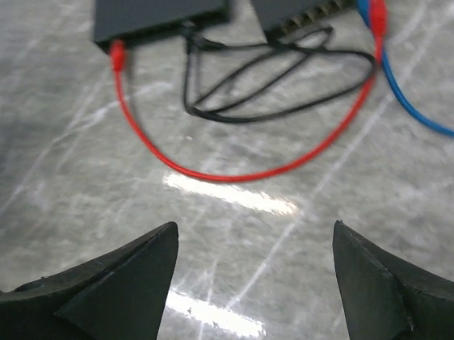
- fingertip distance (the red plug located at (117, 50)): 312 millimeters
